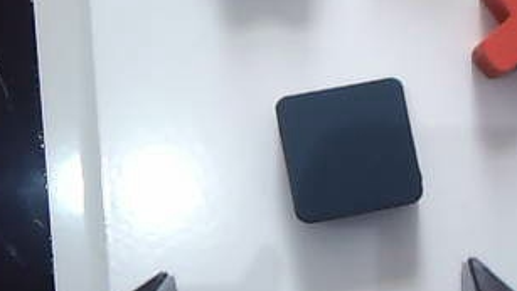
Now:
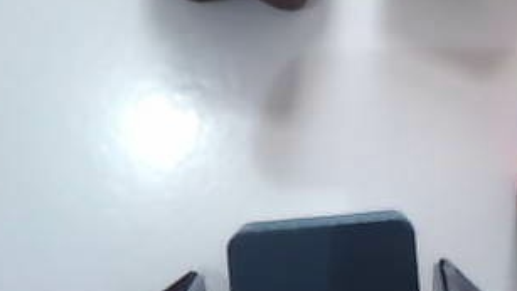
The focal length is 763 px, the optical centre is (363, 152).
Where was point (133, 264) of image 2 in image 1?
[209, 137]
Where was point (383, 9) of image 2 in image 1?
out of view
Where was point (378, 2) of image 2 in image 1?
out of view
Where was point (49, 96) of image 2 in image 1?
[140, 27]
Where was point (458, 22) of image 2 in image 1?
out of view
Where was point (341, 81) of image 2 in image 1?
out of view
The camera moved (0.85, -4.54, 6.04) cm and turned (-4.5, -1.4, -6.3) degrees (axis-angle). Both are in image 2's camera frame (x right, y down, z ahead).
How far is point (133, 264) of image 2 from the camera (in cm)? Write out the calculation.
In image 1: (209, 137)
Lens distortion: small
Without the rotation = (209, 137) rotated by (4.5, 1.4, 6.3) degrees = (233, 61)
Shift in y = 61 - 264 = -203 px
Pixels from centre = 61 - 152 = -91 px
Depth = (focal length · move down - pixels from centre · move ahead) / shift = (763 · (-4.54) - (-91) · 6.04) / (-203) = (-3464.02 - (-549.64)) / (-203) = -2914.38 / (-203) = 14.4 cm
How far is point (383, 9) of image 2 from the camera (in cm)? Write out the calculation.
In image 1: out of view, so can't triangulate
Depth ≈ 14.6 cm
